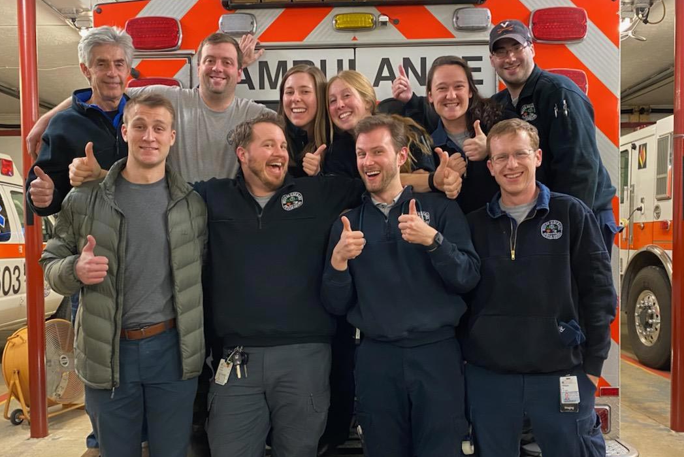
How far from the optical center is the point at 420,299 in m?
2.35

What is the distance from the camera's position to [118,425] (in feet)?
7.82

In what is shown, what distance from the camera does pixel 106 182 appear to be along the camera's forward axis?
7.91 feet

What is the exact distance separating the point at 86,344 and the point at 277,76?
1.72 meters

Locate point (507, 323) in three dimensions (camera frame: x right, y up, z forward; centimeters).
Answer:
(68, -39, 234)

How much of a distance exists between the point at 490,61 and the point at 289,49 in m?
1.09

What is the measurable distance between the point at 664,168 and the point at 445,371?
5628 mm

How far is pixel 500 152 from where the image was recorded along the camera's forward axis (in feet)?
7.78

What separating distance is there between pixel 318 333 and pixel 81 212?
43.8 inches

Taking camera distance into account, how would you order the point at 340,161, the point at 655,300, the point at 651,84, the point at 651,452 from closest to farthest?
the point at 340,161
the point at 651,452
the point at 655,300
the point at 651,84

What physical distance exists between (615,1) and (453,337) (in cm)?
206

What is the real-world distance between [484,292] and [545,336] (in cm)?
29

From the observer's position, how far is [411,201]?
2334mm

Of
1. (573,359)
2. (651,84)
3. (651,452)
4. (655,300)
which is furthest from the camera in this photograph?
(651,84)

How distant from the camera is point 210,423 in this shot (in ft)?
8.19

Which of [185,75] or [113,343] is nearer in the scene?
[113,343]

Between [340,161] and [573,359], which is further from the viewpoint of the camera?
[340,161]

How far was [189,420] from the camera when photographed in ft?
8.11

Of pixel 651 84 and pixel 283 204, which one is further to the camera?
pixel 651 84

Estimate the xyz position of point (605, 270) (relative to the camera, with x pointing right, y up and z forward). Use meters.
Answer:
(1.07, -0.17, 2.35)

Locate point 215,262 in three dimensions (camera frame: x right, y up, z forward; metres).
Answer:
(-0.55, -0.15, 2.53)

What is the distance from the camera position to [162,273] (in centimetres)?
243

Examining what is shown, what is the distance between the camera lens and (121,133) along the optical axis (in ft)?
8.79
